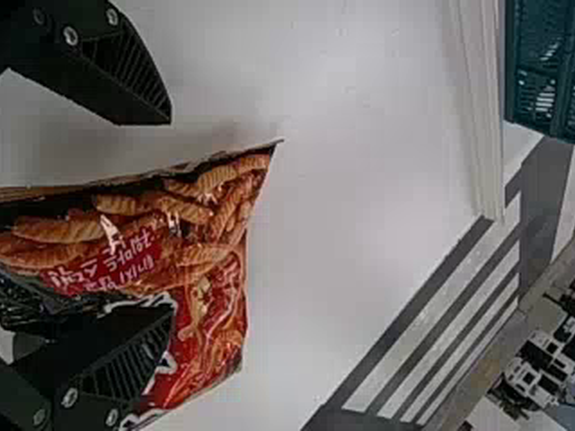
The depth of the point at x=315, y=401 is 22.6 inches.
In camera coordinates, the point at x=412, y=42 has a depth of 13.0 inches.
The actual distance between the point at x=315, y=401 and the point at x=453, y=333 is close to 153.9 inches.
